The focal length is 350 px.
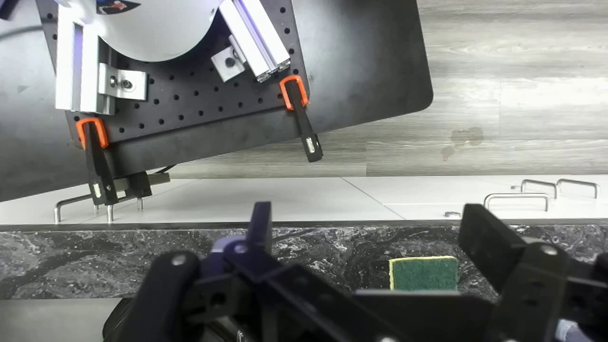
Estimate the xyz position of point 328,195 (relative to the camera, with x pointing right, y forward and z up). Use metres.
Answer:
(0.044, 0.612, -0.040)

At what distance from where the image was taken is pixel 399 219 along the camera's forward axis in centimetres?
45.7

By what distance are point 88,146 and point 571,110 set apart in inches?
50.96

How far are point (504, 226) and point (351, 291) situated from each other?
335 mm

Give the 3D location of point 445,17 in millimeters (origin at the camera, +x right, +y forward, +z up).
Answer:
(426, 1051, 469)

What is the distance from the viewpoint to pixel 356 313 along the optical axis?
0.08 m

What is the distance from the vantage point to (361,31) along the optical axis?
0.49 m

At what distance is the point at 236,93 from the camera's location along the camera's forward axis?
467 millimetres

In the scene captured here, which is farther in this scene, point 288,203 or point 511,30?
point 511,30

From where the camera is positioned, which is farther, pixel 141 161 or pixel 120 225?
pixel 141 161

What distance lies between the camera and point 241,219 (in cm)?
46.2

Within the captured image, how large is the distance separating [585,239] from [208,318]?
495 millimetres

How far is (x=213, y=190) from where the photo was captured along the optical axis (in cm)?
66.2

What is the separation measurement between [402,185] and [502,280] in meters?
0.57

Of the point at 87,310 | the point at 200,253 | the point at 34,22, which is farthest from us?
the point at 87,310

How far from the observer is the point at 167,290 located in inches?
3.65

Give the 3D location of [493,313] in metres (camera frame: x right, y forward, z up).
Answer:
(0.042, 0.078, -0.031)

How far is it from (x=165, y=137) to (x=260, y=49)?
17.9 centimetres

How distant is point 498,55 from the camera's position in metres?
1.07

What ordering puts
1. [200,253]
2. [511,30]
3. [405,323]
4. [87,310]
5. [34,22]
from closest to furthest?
[405,323], [200,253], [34,22], [87,310], [511,30]

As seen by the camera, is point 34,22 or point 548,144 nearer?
point 34,22

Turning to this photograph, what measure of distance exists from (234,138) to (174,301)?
40.8 cm

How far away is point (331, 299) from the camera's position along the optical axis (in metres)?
0.09
